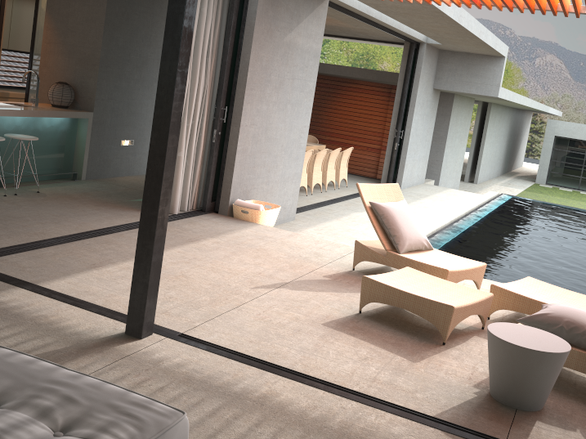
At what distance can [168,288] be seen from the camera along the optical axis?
18.0ft

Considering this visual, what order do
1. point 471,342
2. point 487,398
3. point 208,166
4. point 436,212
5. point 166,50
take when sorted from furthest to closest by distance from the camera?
point 436,212, point 208,166, point 471,342, point 487,398, point 166,50

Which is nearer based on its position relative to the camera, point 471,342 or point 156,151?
point 156,151

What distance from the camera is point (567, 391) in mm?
4775

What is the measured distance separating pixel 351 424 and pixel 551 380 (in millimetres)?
1322

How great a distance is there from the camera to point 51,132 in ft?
29.0

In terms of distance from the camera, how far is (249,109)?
8557 mm

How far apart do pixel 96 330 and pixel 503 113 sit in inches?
1074

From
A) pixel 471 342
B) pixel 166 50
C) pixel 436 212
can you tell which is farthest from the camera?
pixel 436 212

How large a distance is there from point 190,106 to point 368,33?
820 centimetres

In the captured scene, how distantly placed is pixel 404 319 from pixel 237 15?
426 cm

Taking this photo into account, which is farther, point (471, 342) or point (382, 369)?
point (471, 342)

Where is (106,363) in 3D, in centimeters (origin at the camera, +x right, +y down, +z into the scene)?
(-102, 78, 397)

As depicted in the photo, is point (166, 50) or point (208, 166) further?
point (208, 166)

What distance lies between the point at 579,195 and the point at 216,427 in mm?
27760

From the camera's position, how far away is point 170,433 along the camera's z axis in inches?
102

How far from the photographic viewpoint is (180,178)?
318 inches

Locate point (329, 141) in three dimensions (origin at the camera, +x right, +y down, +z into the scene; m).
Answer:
(1.09, -2.32, 21.49)

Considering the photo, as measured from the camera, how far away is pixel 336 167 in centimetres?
1454

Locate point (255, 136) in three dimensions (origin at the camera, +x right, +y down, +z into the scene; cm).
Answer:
(-46, -102, 887)

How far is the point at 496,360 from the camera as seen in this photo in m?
4.38

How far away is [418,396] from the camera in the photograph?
431 cm

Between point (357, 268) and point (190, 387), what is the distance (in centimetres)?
346
